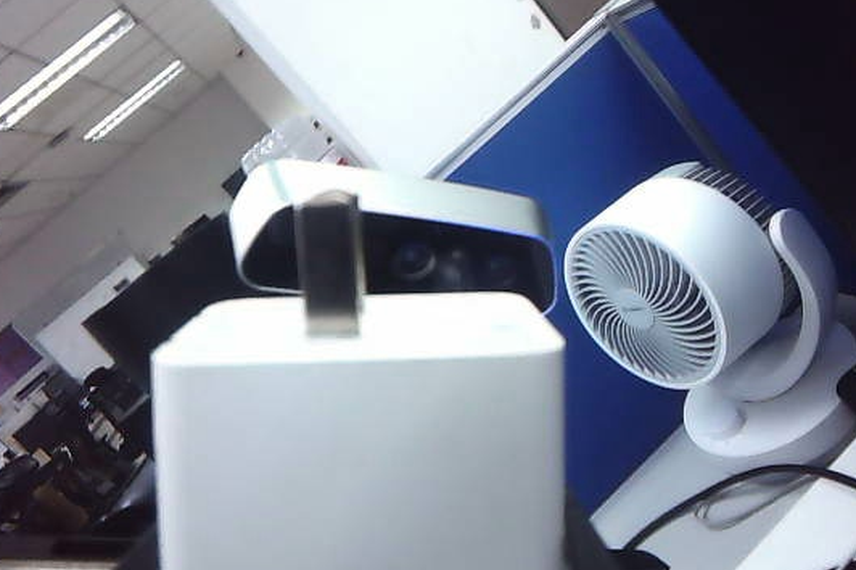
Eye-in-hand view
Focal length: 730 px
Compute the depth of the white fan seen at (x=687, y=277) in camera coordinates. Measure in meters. about 0.638 m
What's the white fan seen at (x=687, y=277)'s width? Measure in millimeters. about 192 mm
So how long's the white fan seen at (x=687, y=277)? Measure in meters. about 0.274 m
